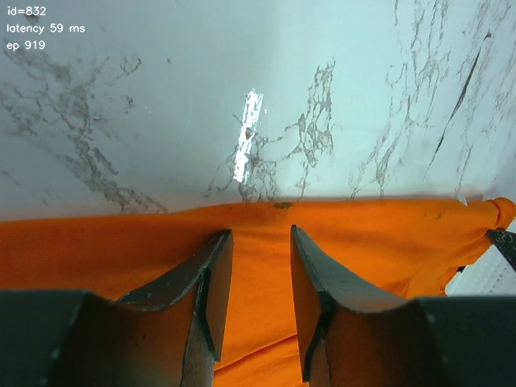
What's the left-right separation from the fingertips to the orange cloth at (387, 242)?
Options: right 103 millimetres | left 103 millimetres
right 103 millimetres

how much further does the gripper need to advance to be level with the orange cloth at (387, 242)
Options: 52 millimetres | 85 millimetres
52 millimetres

